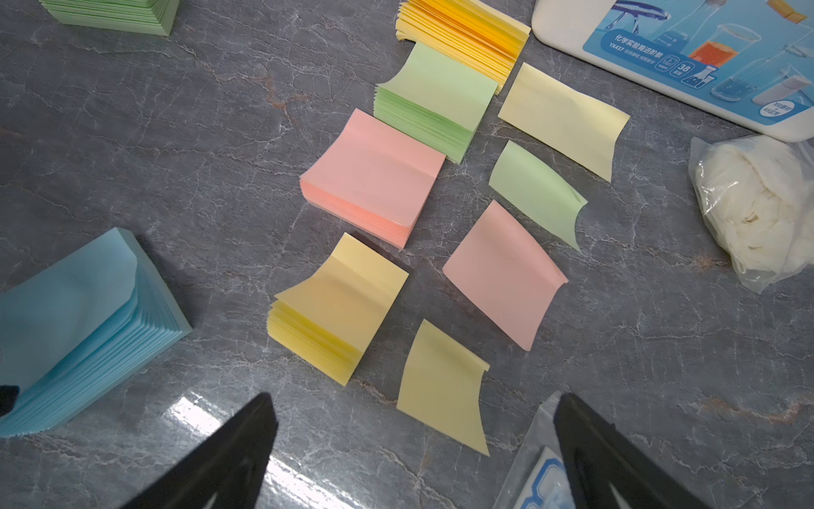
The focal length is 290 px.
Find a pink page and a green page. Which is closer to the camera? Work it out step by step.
Pink page: pixel (498, 267), depth ≈ 20.7 cm
Green page: pixel (530, 184), depth ≈ 22.8 cm
Compare the depths: 20.7 < 22.8
Answer: pink page
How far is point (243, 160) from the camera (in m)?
0.217
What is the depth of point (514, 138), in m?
0.247
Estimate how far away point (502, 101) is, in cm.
25.5
